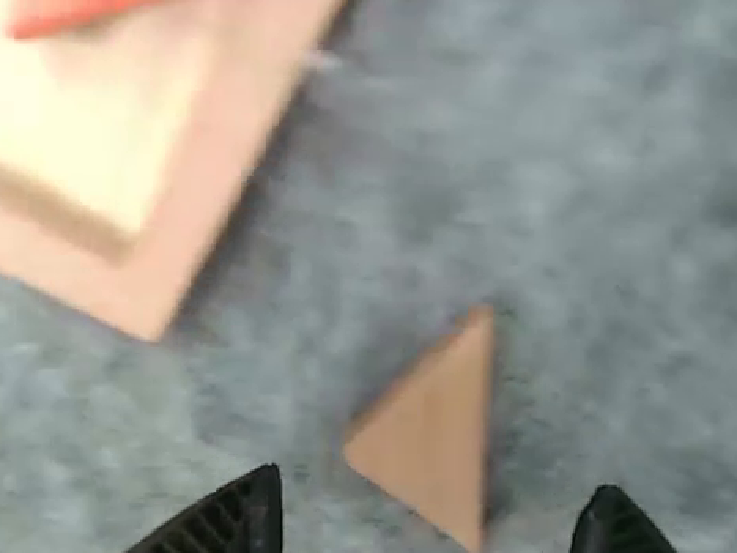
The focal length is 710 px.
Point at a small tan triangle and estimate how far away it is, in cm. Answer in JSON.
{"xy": [416, 445], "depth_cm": 13.0}
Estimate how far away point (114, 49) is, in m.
0.11
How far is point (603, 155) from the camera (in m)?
0.12
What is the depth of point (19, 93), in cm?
10.9
